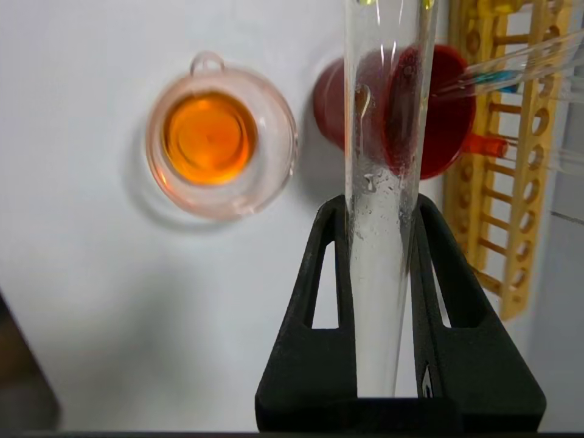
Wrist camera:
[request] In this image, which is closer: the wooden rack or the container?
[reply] The container
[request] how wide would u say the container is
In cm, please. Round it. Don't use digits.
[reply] Ten centimetres
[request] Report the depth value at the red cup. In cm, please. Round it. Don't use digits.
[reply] Twenty-eight centimetres
